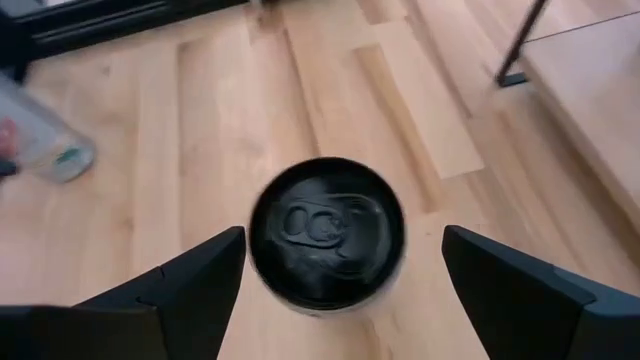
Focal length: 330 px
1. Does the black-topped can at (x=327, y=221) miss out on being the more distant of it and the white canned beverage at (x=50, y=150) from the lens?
yes
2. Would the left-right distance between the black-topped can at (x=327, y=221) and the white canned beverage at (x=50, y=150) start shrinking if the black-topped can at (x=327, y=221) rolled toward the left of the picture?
yes
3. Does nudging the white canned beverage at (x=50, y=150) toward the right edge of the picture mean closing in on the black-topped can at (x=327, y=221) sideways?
yes
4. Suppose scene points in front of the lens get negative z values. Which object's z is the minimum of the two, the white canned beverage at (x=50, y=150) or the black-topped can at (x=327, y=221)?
the white canned beverage
